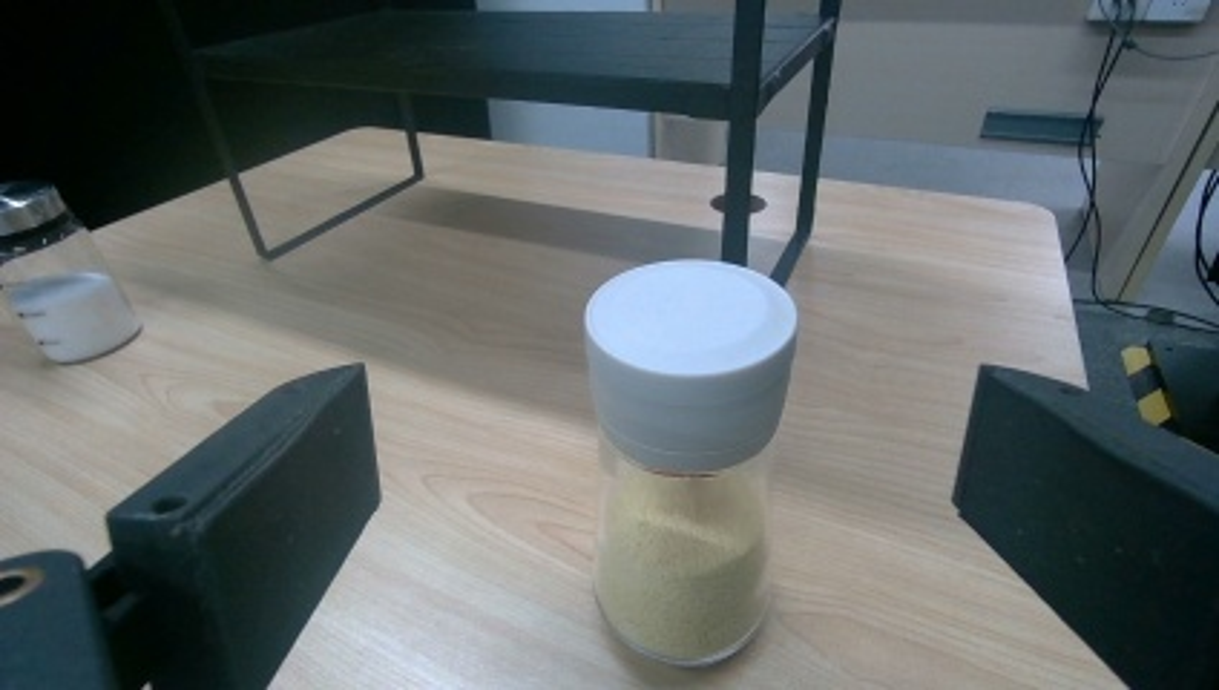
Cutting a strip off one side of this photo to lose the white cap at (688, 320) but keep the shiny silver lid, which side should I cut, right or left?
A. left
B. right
B
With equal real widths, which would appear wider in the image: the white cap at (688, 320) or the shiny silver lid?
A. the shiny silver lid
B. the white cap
B
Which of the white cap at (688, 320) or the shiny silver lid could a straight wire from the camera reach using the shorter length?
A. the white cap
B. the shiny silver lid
A
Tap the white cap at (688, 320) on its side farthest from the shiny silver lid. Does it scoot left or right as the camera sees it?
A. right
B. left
B
